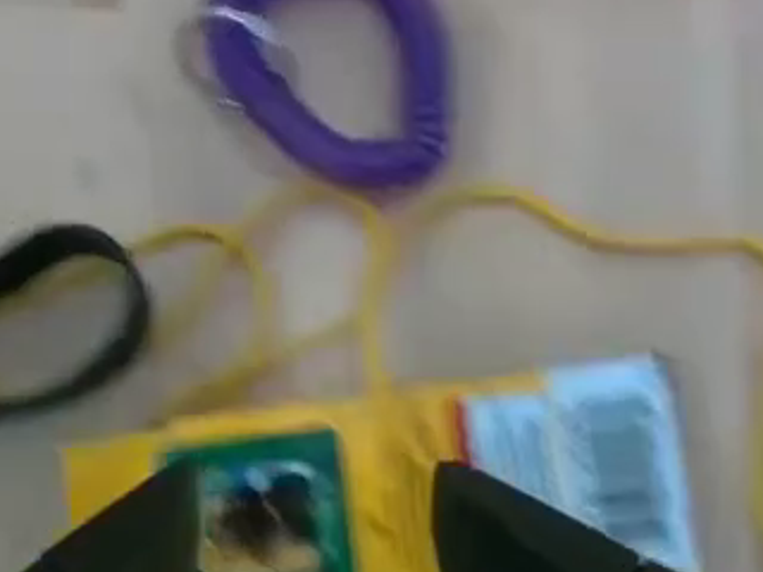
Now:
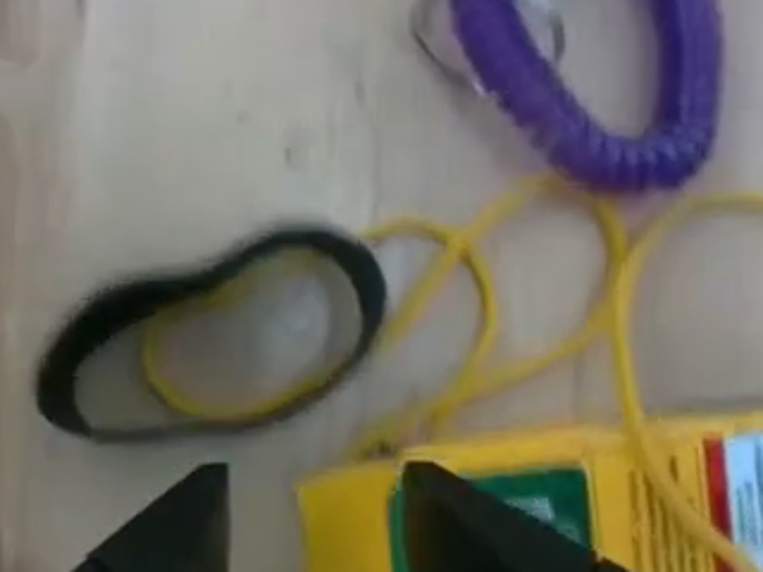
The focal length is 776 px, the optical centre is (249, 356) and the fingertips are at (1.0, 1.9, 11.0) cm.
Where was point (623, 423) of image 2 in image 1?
[372, 390]
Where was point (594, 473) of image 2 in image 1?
[347, 435]
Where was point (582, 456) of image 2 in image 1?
[335, 421]
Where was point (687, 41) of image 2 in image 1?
[416, 59]
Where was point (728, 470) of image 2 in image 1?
[472, 430]
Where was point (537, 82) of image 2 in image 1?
[275, 97]
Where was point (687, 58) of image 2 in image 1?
[417, 73]
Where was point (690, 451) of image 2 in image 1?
[436, 414]
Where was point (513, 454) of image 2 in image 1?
[273, 421]
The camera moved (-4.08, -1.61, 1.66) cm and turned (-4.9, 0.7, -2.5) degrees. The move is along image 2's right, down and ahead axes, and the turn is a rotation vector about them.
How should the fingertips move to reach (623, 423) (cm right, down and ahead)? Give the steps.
In image 1: (372, 390)
Lens distortion: small
Corrected for the turn = (372, 390) rotated by (4.9, -0.7, 2.5) degrees = (362, 329)
Parallax in x = 362 - 623 = -261 px
Pixels from centre = 362 - 249 = 113 px
Depth = (focal length * move right - pixels from centre * move ahead) / parallax = (776 * (-4.08) - 113 * 1.66) / (-261) = (-3166.08 - 187.58) / (-261) = -3353.66 / (-261) = 12.8 cm
Right of the camera = (x - centre x) * depth / focal length = (623 - 249) * 12.8 / 776 = 6.2 cm
Down from the camera = (y - centre y) * depth / focal length = (423 - 356) * 12.8 / 776 = 1.1 cm
From the fingertips = (right, down, depth) - fingertips = (6.2, 1.1, 12.8) - (1.0, 1.9, 11.0) = (5.2, -0.8, 1.8) cm
Between the fingers? no
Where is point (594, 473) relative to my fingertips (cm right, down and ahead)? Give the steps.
In image 1: (347, 435)
Lens distortion: small
Corrected for the turn = (347, 435) rotated by (4.9, -0.7, 2.5) degrees = (335, 372)
Parallax in x = 335 - 594 = -259 px
Pixels from centre = 335 - 249 = 86 px
Depth = (focal length * move right - pixels from centre * move ahead) / parallax = (776 * (-4.08) - 86 * 1.66) / (-259) = (-3166.08 - 142.76) / (-259) = -3308.84 / (-259) = 12.8 cm
Right of the camera = (x - centre x) * depth / focal length = (594 - 249) * 12.8 / 776 = 5.7 cm
Down from the camera = (y - centre y) * depth / focal length = (473 - 356) * 12.8 / 776 = 1.9 cm
From the fingertips = (right, down, depth) - fingertips = (5.7, 1.9, 12.8) - (1.0, 1.9, 11.0) = (4.7, 0.0, 1.8) cm
Between the fingers? no
